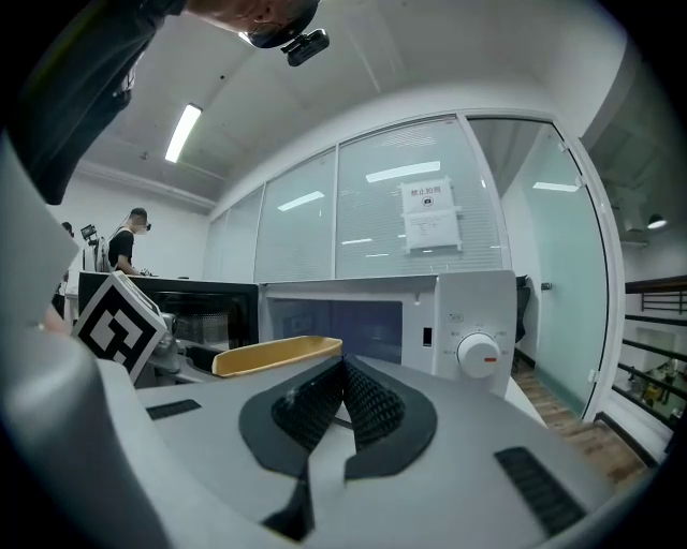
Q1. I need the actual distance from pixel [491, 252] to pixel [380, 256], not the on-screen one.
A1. The distance separating pixel [491, 252] and pixel [380, 256] is roughly 0.66 meters.

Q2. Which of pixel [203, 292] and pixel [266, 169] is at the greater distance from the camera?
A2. Of pixel [203, 292] and pixel [266, 169], the one with the larger depth is pixel [266, 169].

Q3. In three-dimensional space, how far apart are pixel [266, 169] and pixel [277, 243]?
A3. The actual distance between pixel [266, 169] and pixel [277, 243] is close to 1.21 meters.

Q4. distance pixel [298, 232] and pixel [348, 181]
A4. Measured point to point, pixel [298, 232] and pixel [348, 181] are 0.61 meters apart.

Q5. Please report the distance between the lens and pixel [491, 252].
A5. Along the camera's viewing axis, pixel [491, 252] is 0.71 meters out.

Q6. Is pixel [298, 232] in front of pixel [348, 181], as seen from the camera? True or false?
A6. False.

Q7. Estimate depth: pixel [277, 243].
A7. Along the camera's viewing axis, pixel [277, 243] is 1.54 meters out.

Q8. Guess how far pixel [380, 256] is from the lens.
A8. The image puts pixel [380, 256] at a depth of 1.03 meters.

